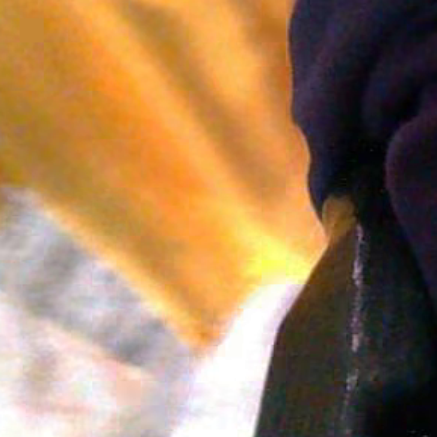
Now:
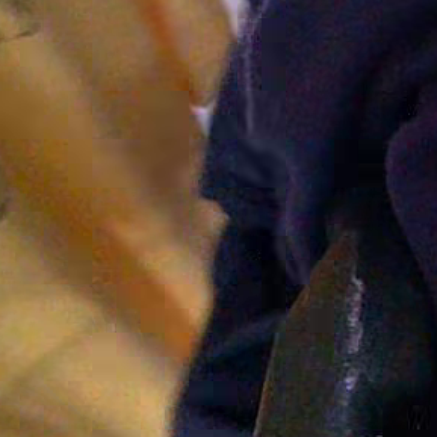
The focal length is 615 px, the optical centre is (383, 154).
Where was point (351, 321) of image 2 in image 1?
on the gripper
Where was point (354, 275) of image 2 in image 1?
on the gripper
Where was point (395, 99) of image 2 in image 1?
on the gripper
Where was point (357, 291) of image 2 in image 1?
on the gripper
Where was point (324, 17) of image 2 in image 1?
moved
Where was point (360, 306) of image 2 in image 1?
on the gripper
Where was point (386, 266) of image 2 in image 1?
on the gripper
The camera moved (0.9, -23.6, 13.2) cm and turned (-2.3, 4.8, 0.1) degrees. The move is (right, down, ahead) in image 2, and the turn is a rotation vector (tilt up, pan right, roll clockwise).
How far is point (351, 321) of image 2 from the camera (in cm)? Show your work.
In image 1: it moves with the camera, so can't triangulate
Estimated depth ≈ 6.0 cm
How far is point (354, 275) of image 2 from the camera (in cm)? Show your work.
In image 1: it moves with the camera, so can't triangulate
Estimated depth ≈ 6.4 cm
